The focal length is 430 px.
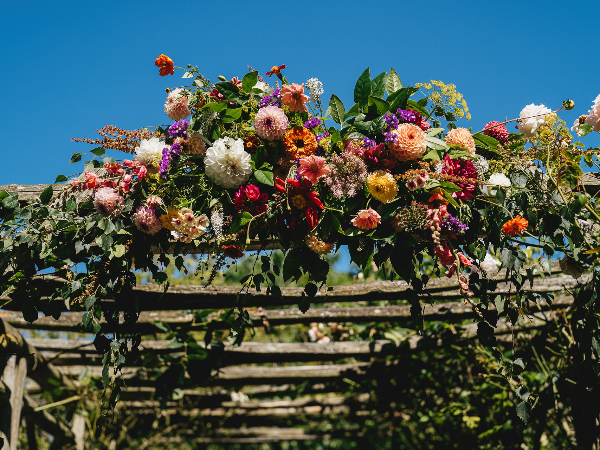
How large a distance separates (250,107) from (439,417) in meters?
3.34

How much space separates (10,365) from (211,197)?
2.62 metres

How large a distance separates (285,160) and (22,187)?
1302 millimetres

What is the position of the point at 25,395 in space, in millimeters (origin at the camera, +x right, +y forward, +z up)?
(-2252, 3645, -1401)

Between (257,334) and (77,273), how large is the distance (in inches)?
252

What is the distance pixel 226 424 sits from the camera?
5.47m

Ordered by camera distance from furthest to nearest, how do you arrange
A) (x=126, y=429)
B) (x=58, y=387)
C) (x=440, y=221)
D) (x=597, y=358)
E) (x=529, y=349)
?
(x=126, y=429) → (x=58, y=387) → (x=529, y=349) → (x=597, y=358) → (x=440, y=221)

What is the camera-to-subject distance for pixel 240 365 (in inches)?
184

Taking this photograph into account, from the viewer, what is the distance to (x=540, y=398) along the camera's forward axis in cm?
287

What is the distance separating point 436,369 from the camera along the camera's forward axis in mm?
3819

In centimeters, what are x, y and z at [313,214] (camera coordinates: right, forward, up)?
(5, 147, 4)

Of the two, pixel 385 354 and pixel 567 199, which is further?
pixel 385 354

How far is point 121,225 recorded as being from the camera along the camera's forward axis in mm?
1647

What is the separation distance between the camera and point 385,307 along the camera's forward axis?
331 centimetres

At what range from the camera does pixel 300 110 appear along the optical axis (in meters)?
1.57

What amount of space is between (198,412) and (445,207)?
14.3 feet

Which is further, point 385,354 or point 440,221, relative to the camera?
point 385,354

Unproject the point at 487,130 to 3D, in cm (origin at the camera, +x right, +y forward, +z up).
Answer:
(72, 164, 36)

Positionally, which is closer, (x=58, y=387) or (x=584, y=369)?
(x=584, y=369)

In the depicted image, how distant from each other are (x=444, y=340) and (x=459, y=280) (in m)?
2.02

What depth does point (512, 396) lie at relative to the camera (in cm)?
332

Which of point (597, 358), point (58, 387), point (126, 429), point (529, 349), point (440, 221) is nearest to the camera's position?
point (440, 221)

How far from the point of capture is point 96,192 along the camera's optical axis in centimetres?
165
